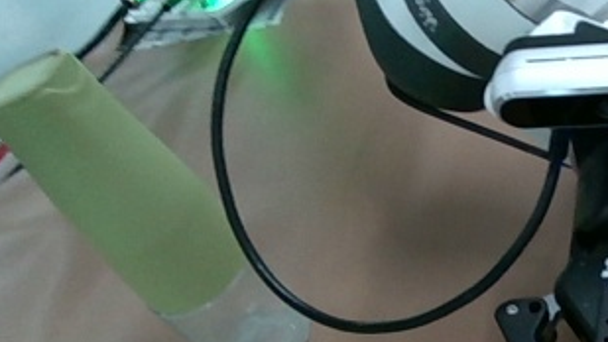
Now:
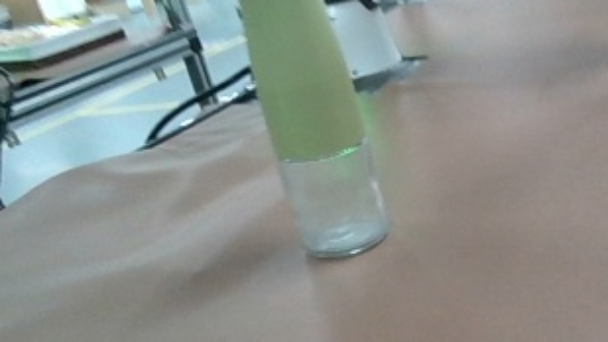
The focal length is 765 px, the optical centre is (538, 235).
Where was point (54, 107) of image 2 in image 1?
out of view
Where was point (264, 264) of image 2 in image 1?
out of view
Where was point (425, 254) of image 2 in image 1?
out of view
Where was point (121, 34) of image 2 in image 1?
out of view
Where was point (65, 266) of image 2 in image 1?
out of view
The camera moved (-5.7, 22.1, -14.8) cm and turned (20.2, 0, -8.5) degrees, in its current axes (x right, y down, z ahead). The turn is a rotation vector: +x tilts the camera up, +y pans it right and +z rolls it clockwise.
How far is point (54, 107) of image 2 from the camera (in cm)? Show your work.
Match in image 1: out of view, so can't triangulate
Depth ≈ 154.4 cm
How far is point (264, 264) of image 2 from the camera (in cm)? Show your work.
Match in image 1: out of view, so can't triangulate
Depth ≈ 60.3 cm
